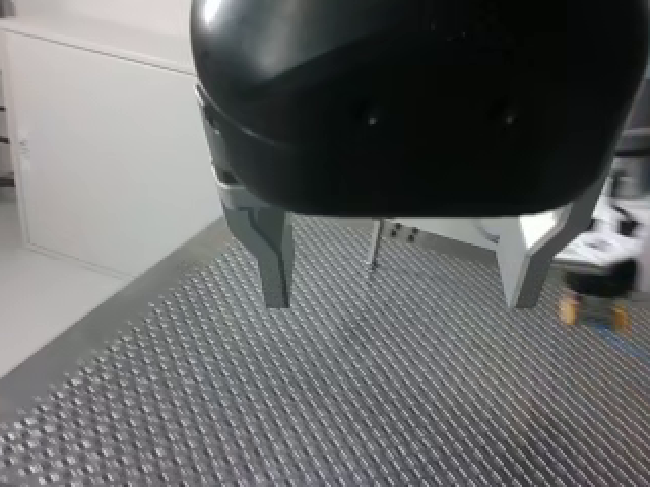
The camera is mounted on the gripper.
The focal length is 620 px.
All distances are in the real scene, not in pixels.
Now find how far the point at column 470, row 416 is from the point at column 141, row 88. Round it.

1.3 meters

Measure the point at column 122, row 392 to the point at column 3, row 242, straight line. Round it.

1.8 meters

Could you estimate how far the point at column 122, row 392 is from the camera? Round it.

0.6 meters

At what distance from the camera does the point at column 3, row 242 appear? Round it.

2.1 meters

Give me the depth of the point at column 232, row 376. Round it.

0.6 meters

